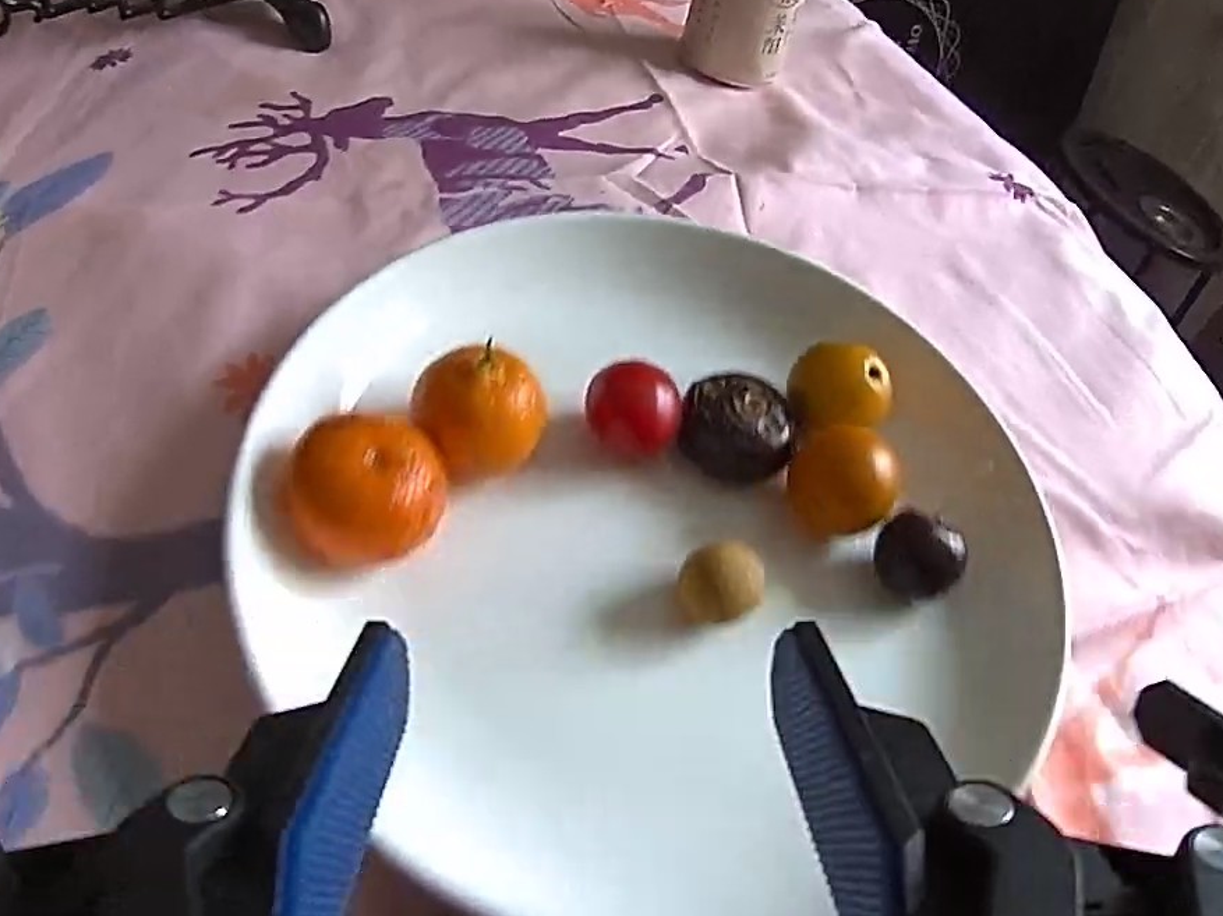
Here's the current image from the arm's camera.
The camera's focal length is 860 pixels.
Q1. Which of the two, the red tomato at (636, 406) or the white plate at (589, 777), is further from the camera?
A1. red tomato

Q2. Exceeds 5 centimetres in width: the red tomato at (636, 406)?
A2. no

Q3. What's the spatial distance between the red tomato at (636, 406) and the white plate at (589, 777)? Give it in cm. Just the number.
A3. 11.2

